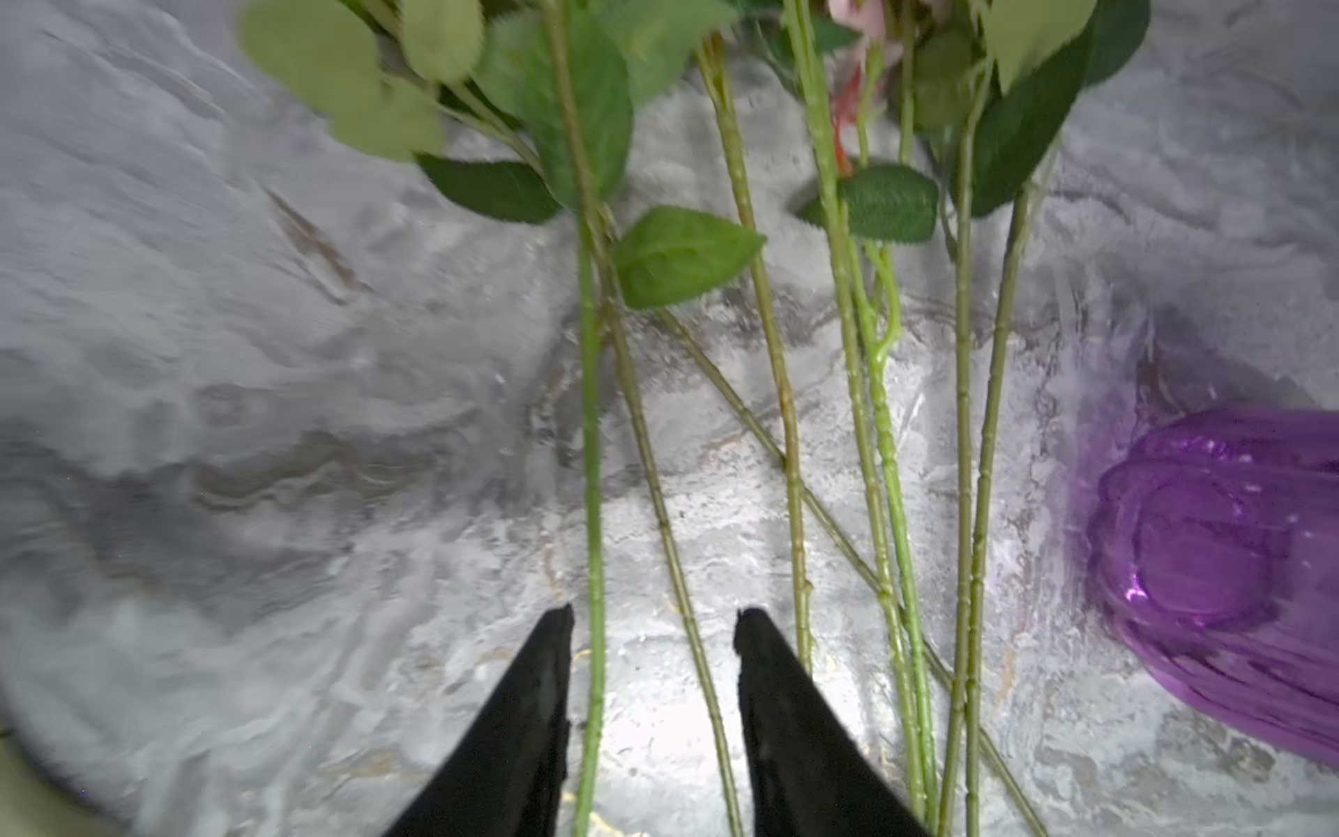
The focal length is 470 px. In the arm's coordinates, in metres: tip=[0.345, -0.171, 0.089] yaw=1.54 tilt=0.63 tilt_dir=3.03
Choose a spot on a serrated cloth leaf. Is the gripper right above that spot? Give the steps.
Serrated cloth leaf: pixel (681, 251)
Spot straight below the gripper: (642, 575)
Error right in the picture ≈ 0.011 m
Error up in the picture ≈ 0.097 m
Picture right, in the arm's axes = (cos(yaw), sin(yaw)) = (cos(1.54), sin(1.54)) = (0.031, 1.000)
Picture up, in the arm's axes = (-sin(yaw), cos(yaw)) = (-1.000, 0.031)
Move = error right × picture right + error up × picture up = 0.011 × (0.031, 1.000) + 0.097 × (-1.000, 0.031) = (-0.097, 0.014) m
Target = tip + move = (0.345, -0.171) + (-0.097, 0.014) = (0.248, -0.157) m
Length of the move = √((-0.097)² + 0.014²) = 0.098 m
Lined up (within 0.02 m)? 0.098 ≥ 0.02, so no
